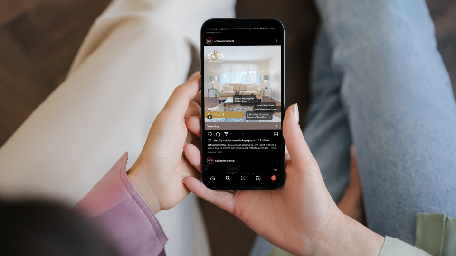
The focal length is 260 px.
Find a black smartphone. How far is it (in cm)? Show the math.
Position in the image: (243, 104)
Opposite edges: (243, 18), (243, 189)
Span in the image = 189 - 18 = 171 px
Real span: about 14.5 cm
Depth = focal length * real span / span in the image = 260 * 14.5 / 171 = 22.0 cm
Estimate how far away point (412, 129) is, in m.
0.311
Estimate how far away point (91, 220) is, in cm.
21.2
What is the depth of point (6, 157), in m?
0.273
